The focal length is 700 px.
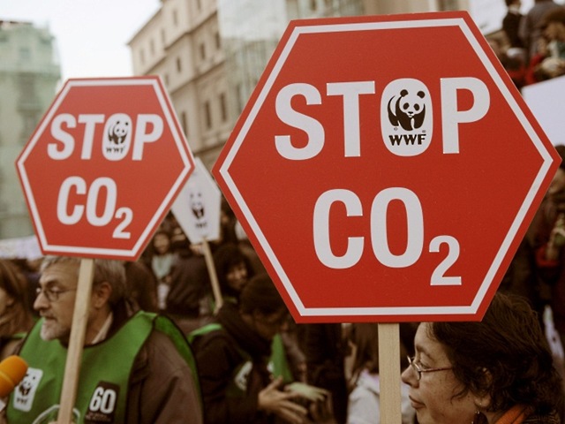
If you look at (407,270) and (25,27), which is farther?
(25,27)

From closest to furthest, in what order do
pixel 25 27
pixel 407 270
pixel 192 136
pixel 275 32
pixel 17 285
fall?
pixel 407 270
pixel 17 285
pixel 25 27
pixel 275 32
pixel 192 136

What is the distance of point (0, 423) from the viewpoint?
2068 mm

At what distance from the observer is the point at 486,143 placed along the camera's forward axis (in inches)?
53.4

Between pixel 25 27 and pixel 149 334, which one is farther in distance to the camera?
pixel 25 27

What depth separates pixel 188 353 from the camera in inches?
91.4

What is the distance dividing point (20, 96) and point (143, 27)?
1257 cm

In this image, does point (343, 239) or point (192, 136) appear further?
point (192, 136)

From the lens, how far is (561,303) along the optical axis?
13.4 feet

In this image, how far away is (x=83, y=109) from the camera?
82.8 inches

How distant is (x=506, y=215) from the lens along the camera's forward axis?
1.34 meters

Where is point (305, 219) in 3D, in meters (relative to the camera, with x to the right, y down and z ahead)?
(0.04, 0.01, 1.40)

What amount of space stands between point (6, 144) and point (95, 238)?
17.1m

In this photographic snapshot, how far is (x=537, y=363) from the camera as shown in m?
1.61

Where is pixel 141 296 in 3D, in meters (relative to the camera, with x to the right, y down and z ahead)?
(-0.84, 0.50, 4.17)

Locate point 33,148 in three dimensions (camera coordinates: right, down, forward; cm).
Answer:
(-75, -19, 210)

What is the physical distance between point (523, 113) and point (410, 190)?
262mm

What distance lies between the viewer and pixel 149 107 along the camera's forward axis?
6.85ft

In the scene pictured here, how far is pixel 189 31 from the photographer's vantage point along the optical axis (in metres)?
25.1

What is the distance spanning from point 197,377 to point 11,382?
2.14 feet

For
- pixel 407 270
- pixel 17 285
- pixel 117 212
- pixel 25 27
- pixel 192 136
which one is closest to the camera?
pixel 407 270

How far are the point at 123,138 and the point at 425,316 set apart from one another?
1.11 meters

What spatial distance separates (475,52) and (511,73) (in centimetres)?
494
